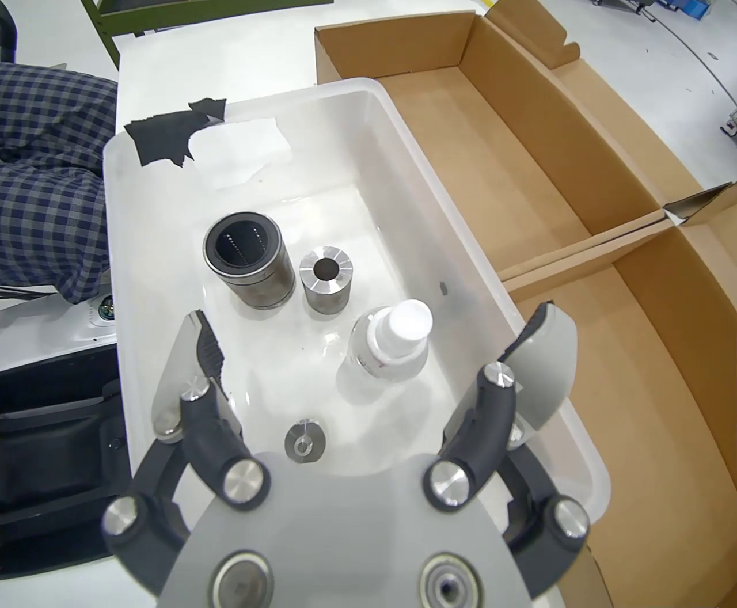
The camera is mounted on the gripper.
How far is pixel (344, 235) away from the steel bushing near (327, 278)? I need it in centimetres. Round it. Number only.

7

Is pixel (295, 84) more in the foreground than the steel bushing near (327, 278)?

no

Given 9.7 centimeters, is pixel (440, 320) nearer the camera than that?

no

Which lies at a shorter distance from the camera: pixel (126, 459) or pixel (642, 203)?

pixel (642, 203)

whether pixel (344, 235) is farther from the viewer than pixel (393, 163)

yes

Less than 50 centimeters between the lens and pixel (197, 246)?

yes

Q: distance between pixel (126, 459) and pixel (295, 84)? I need it in centimetres. Round it. Number only.

65

